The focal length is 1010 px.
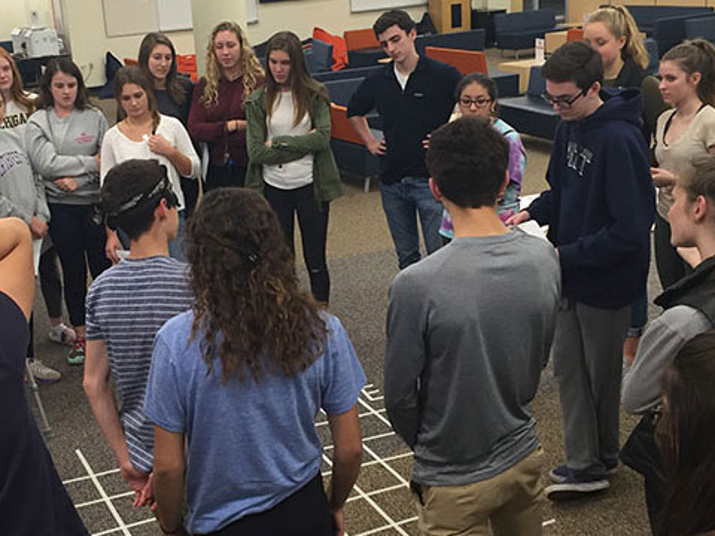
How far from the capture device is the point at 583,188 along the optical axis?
10.6 ft

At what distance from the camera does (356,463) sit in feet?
7.61

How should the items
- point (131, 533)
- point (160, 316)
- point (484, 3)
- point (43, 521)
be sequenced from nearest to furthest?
1. point (43, 521)
2. point (160, 316)
3. point (131, 533)
4. point (484, 3)

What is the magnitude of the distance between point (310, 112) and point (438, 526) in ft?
9.95

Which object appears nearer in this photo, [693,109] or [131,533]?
[131,533]

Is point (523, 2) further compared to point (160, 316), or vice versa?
point (523, 2)

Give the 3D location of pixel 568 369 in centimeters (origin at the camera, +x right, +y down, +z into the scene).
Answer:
(72, 35, 348)

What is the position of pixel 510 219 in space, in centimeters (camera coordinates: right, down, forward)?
(56, -18, 371)

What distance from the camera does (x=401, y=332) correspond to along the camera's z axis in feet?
7.73

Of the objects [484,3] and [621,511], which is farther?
[484,3]

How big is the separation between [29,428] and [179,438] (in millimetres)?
422

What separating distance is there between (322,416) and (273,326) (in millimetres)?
2361

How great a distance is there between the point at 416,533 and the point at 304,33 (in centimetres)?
1371

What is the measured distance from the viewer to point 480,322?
2.34m

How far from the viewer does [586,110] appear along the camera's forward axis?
10.5 feet

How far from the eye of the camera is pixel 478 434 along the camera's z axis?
2431mm

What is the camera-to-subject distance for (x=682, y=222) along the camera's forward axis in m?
2.62

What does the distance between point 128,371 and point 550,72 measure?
5.32 feet

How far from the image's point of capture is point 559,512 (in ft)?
11.7

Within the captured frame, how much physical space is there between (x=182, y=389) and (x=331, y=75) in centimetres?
841

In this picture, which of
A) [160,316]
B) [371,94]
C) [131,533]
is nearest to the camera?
[160,316]

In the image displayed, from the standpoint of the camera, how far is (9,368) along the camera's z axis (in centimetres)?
172

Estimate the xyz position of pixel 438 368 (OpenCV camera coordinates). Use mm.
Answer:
(191, 238, 2396)
